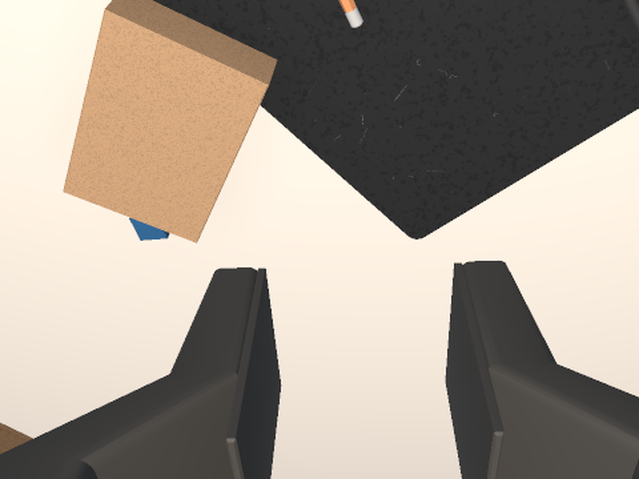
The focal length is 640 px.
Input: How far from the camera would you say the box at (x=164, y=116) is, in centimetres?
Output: Roughly 38.0 cm.
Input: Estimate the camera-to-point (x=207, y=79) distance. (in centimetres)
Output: Roughly 36.0 cm.
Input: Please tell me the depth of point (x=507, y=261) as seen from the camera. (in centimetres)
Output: Roughly 47.2 cm.
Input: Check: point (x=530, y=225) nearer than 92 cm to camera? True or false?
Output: True.
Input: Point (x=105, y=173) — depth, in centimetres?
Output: Roughly 41.5 cm.
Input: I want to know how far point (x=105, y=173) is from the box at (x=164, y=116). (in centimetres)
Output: Roughly 6.4 cm.
